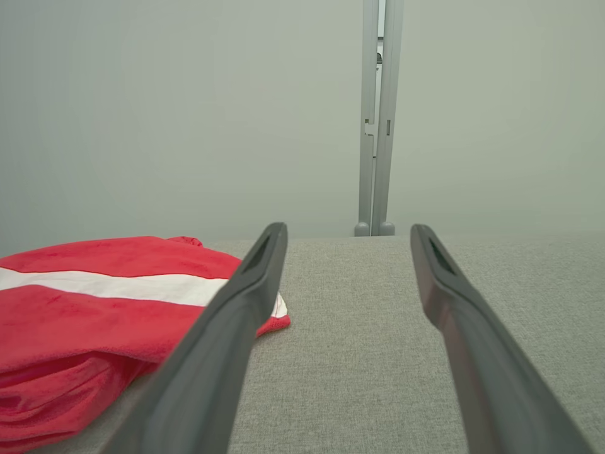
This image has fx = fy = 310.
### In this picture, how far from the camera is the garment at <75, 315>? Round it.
10 inches.

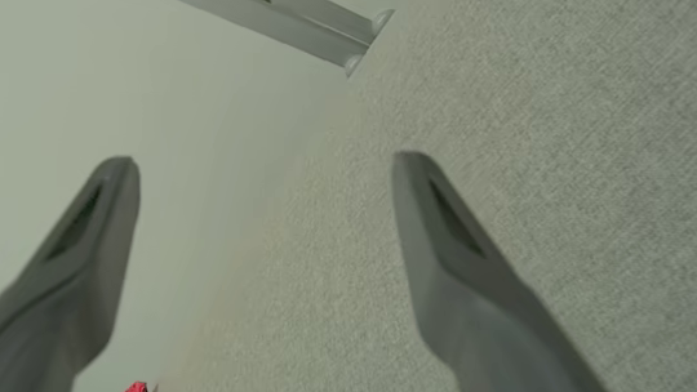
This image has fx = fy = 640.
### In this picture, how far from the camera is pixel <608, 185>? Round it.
9 inches.

